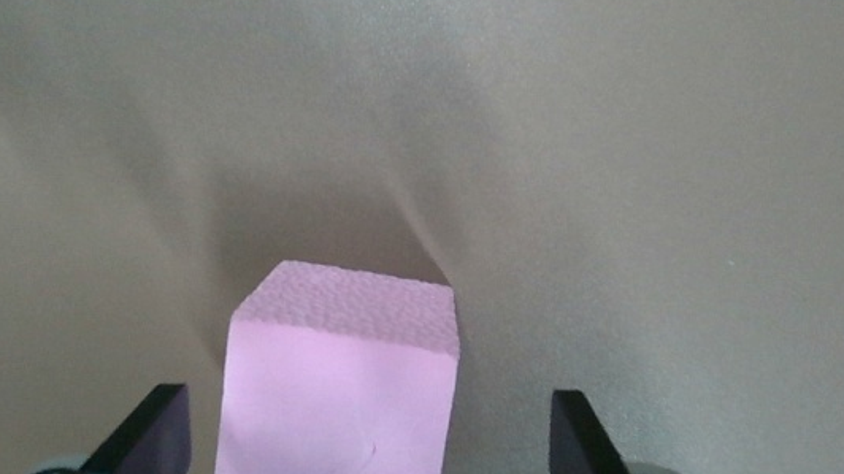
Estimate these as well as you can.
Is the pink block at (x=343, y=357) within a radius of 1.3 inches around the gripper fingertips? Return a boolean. true
